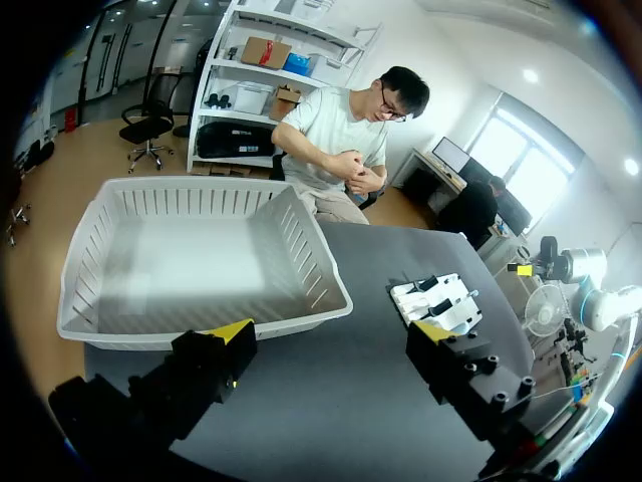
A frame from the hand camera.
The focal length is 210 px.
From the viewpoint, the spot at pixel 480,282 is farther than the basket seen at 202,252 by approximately 13.0 inches.
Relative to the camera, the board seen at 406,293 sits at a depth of 15.3 inches.
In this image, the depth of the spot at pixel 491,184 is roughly 61.8 inches.
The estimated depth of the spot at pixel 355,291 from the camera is 13.8 inches.
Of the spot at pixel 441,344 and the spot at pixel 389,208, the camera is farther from the spot at pixel 389,208.
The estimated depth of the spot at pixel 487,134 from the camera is 87.3 inches.
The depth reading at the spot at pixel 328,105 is 27.5 inches.
